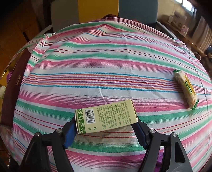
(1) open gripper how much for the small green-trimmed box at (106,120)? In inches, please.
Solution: approximately 1 inch
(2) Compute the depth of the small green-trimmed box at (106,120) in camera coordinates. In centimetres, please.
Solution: approximately 9 centimetres
